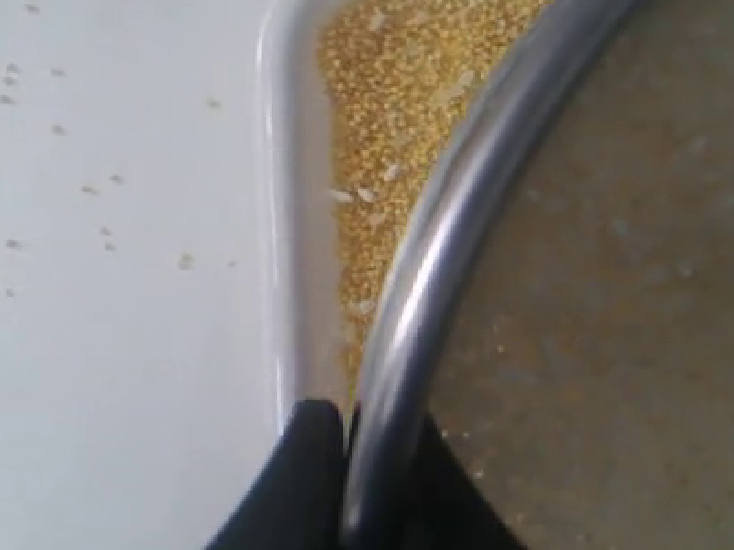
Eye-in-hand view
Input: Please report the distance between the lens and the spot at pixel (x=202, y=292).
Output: 19.2 cm.
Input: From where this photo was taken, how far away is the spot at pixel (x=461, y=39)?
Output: 18.3 cm.
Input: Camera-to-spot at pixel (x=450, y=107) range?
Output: 18.5 cm.
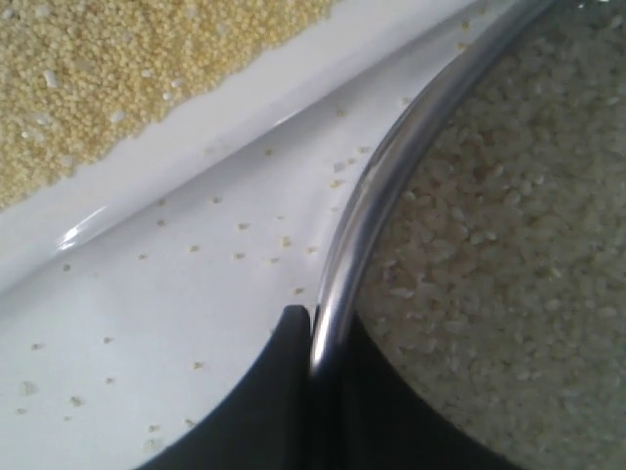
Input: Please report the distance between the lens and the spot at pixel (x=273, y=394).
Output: 7.8 cm.
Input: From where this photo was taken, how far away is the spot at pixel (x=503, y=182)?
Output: 12.6 cm.
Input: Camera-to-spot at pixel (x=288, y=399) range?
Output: 7.7 cm.
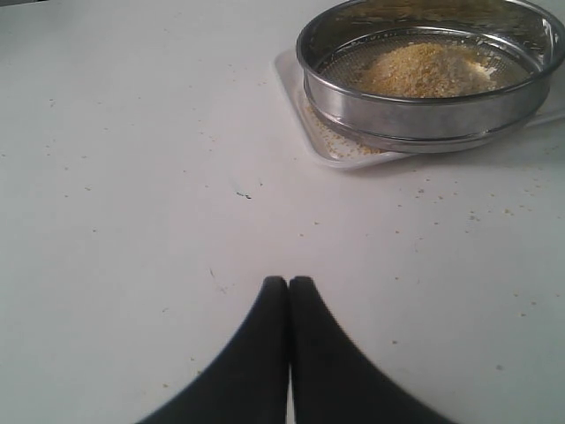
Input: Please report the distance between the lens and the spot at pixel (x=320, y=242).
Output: 28.7 cm.
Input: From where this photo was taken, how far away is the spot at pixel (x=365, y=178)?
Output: 32.8 cm.
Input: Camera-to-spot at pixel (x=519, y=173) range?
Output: 31.6 cm.
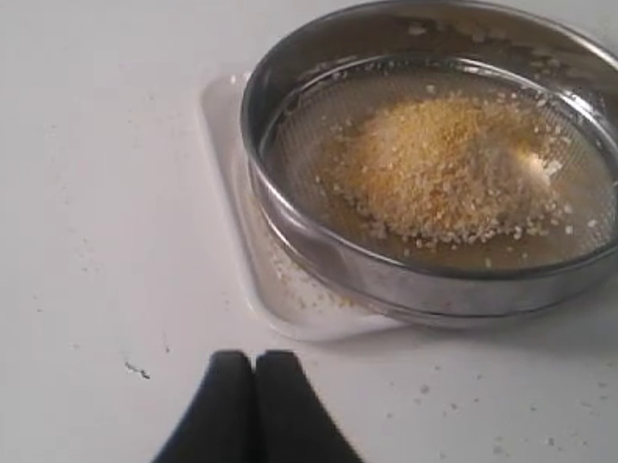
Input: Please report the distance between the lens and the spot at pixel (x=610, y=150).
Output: 42.2 cm.
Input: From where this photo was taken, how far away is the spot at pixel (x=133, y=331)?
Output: 35.6 cm.
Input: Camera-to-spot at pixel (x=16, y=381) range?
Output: 33.6 cm.
